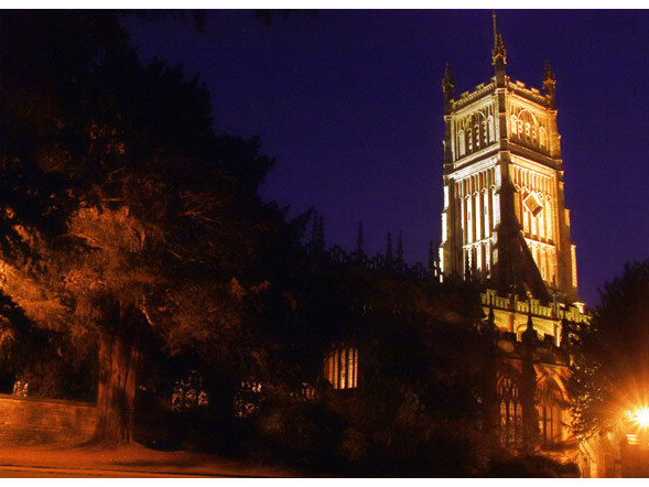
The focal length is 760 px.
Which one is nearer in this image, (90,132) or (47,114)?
(47,114)

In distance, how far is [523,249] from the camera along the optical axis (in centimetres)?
6096

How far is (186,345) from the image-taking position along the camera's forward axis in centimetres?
1927

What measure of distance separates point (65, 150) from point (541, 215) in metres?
56.7

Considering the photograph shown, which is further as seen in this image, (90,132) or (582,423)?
(582,423)

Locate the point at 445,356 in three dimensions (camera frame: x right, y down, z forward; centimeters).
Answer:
(363, 338, 2275)

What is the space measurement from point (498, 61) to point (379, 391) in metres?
55.2

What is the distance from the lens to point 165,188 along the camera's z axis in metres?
17.8

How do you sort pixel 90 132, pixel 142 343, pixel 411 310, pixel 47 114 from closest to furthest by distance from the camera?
pixel 47 114
pixel 90 132
pixel 142 343
pixel 411 310

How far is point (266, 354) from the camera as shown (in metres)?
19.1

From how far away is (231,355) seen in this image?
19252 millimetres

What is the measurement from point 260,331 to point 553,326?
129ft

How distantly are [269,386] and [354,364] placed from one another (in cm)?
859

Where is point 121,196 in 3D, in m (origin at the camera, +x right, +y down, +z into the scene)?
(-4.56, -1.05, 17.10)

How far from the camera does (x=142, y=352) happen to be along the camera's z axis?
19.6 metres

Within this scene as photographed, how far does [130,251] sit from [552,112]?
6063cm

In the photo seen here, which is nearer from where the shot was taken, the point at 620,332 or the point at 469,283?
the point at 620,332

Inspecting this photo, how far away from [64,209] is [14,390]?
17647 mm

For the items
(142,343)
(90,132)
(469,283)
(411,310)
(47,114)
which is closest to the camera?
(47,114)

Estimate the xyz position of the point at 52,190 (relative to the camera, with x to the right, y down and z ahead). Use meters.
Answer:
(-4.43, -0.87, 12.35)

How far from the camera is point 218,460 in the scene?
18.2 m

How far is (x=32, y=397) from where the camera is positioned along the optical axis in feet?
63.4

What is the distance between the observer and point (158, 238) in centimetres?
1791
